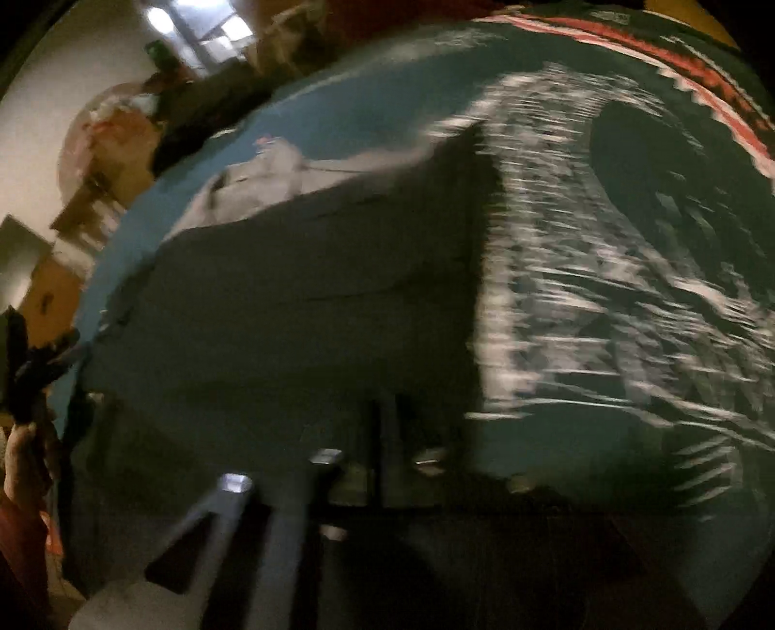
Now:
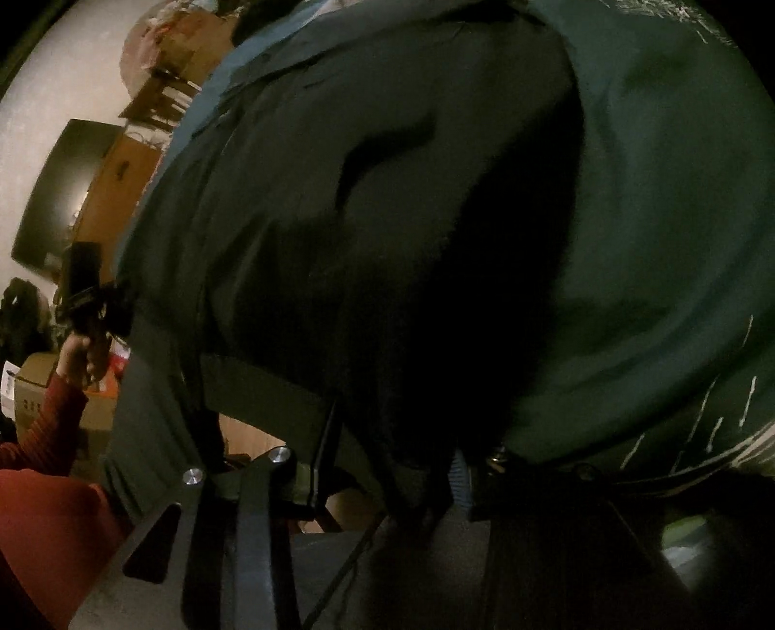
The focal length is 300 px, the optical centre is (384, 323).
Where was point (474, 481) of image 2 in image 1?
on the gripper
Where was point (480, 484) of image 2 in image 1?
on the gripper
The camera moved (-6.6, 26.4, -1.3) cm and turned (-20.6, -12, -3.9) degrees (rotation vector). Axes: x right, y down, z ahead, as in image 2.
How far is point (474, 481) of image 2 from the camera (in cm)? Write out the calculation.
Same point in image 1: it moves with the camera, so can't triangulate
Depth ≈ 7.8 cm
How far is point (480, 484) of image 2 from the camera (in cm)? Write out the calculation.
Same point in image 1: it moves with the camera, so can't triangulate
Depth ≈ 7.6 cm
